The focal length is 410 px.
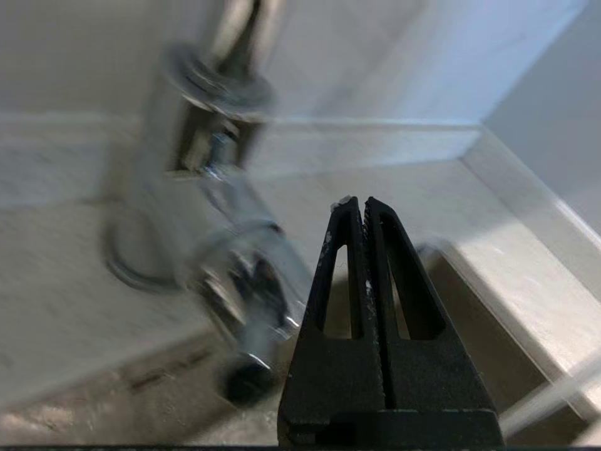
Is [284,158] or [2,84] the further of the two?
[284,158]

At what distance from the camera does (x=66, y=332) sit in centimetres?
20.4

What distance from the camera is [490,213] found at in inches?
18.09

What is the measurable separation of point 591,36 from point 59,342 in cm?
51.9

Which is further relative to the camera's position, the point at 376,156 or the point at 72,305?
the point at 376,156

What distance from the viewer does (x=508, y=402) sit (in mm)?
330

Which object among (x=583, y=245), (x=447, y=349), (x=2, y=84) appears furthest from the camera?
(x=583, y=245)

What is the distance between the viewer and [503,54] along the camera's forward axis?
0.41 m

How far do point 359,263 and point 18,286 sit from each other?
0.19 meters

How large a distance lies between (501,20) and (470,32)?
1.45 inches

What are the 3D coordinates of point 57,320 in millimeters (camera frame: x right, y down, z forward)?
(-118, 47, 206)

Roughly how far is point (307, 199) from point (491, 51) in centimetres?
24.0

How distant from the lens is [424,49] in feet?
1.17

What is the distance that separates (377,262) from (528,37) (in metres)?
0.44

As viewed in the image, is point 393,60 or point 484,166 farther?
point 484,166

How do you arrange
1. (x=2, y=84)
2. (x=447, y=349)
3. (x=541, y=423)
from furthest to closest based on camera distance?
(x=541, y=423), (x=2, y=84), (x=447, y=349)

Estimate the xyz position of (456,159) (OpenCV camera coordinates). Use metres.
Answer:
(0.201, -0.085, 0.510)

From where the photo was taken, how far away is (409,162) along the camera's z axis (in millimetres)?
469

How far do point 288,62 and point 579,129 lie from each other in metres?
0.33

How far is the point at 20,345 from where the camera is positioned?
0.19 meters

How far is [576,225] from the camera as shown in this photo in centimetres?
43.0

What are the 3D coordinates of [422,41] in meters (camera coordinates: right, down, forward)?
(0.107, -0.160, 0.347)

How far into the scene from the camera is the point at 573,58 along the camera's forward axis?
0.41m
